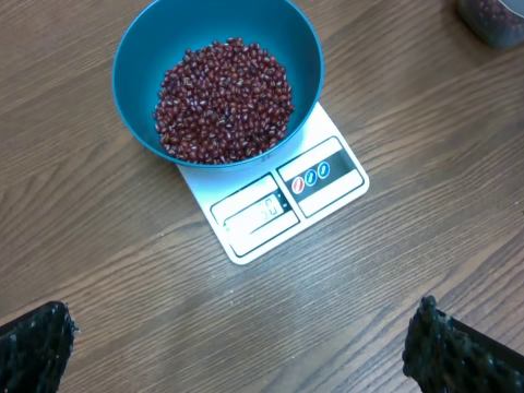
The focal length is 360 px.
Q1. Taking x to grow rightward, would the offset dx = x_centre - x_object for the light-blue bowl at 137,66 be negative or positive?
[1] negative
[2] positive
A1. [2]

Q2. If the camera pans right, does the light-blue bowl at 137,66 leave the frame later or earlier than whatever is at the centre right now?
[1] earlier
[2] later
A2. [1]

